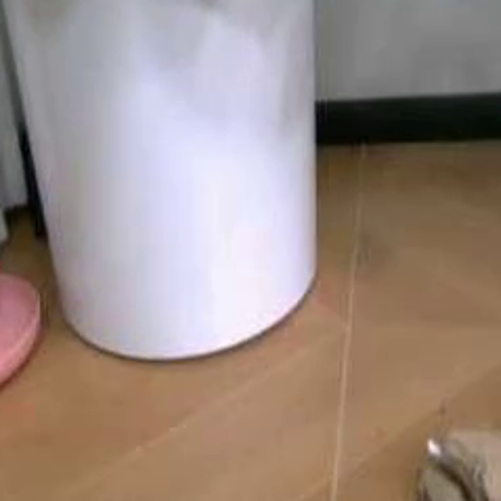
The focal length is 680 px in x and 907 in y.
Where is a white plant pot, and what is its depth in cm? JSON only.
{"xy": [164, 40], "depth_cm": 66.6}
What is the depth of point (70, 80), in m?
0.706
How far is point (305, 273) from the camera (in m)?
0.845
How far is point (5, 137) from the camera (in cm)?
109.7
